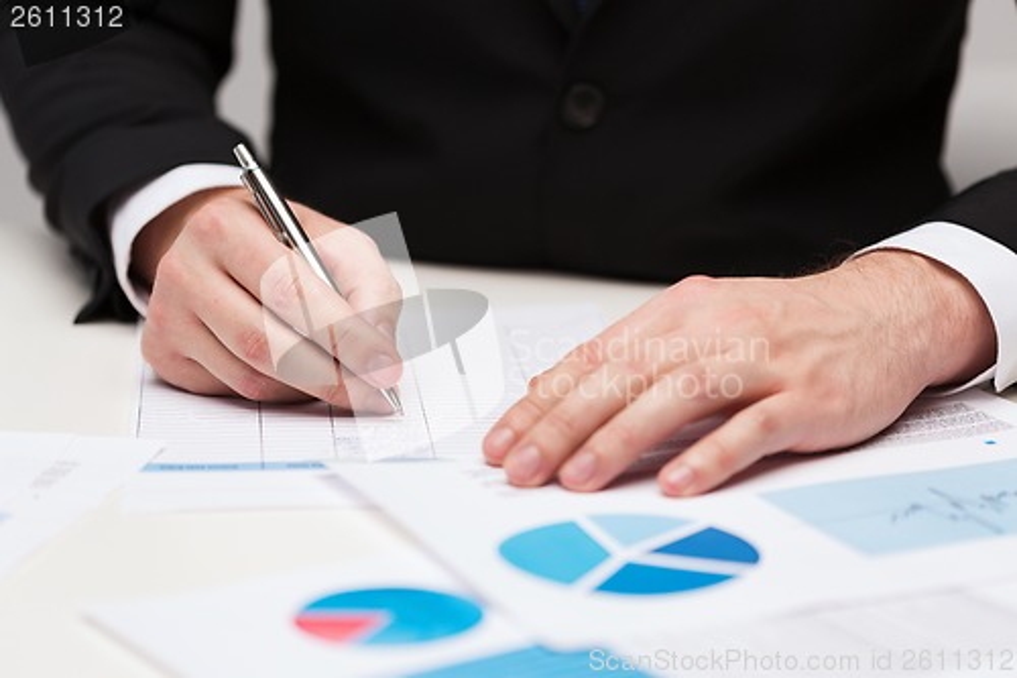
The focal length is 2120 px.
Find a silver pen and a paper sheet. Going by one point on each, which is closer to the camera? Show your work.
Silver pen: at (291, 233), depth ≈ 92.1 cm
Paper sheet: at (332, 628), depth ≈ 71.7 cm
Compare the depths: 71.7 < 92.1
Closer: paper sheet
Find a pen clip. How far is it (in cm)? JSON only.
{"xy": [267, 212], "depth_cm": 92.7}
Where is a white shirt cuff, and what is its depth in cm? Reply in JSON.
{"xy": [155, 206], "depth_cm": 102.7}
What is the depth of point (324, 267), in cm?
90.9
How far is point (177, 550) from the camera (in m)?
0.777
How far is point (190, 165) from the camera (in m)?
1.039
